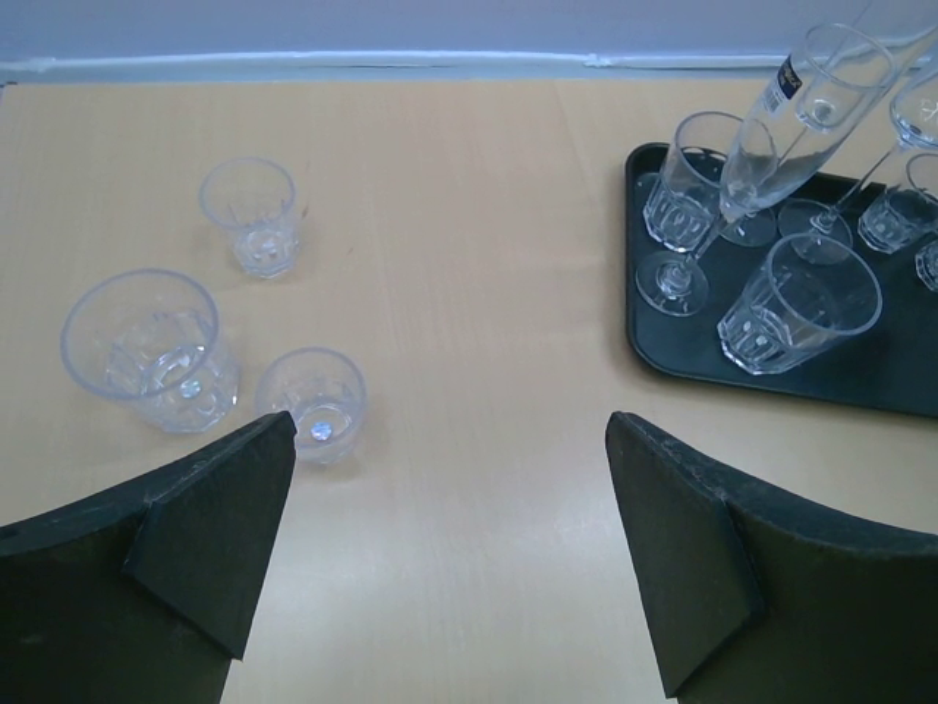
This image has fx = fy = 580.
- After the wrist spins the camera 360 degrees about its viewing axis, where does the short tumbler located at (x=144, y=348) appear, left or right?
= left
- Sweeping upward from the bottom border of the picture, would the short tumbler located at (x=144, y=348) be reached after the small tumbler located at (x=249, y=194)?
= no
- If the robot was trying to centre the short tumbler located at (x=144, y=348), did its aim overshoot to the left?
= no
